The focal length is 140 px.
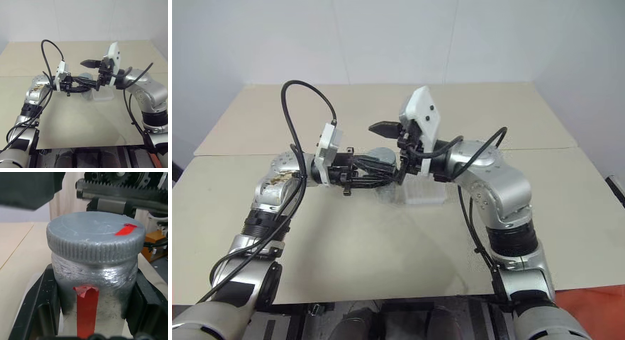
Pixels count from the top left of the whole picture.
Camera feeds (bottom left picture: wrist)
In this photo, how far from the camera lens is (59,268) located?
0.063 metres

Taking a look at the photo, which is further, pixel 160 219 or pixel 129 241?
pixel 160 219

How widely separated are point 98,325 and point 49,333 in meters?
0.025

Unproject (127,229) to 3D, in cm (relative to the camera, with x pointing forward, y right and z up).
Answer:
(6.3, 1.9, 1.2)

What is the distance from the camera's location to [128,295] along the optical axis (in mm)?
70

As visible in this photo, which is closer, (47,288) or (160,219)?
(47,288)

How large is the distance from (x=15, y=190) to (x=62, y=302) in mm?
61

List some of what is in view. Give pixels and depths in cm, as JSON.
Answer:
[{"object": "jar", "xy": [93, 288], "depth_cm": 5.9}, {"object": "grey lid", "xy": [96, 240], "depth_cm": 5.3}]

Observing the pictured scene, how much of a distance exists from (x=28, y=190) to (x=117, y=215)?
0.166 ft

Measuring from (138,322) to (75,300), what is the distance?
0.032 m

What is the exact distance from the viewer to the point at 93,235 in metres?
0.057

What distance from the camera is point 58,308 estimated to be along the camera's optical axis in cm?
7.3

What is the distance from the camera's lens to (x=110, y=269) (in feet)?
0.187

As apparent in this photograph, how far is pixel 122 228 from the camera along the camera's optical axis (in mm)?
64

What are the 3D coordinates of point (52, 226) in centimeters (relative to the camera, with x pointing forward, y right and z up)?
(6.4, -1.5, 1.4)

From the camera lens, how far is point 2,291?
0.242 m

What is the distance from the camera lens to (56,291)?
0.069 m
